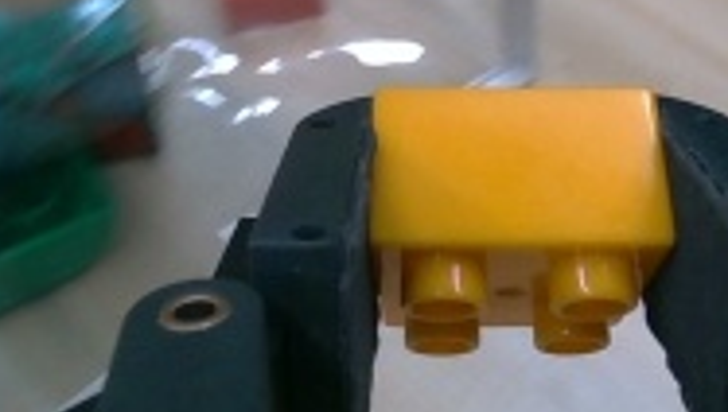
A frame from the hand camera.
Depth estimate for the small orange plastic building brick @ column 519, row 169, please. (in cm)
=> 8.8 centimetres
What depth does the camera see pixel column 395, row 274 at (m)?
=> 0.090 metres
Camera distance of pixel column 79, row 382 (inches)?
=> 8.3 inches
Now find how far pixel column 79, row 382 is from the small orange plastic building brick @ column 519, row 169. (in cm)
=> 15.3 centimetres
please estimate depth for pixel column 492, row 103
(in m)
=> 0.091 metres
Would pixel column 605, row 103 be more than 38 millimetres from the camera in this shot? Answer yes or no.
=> yes
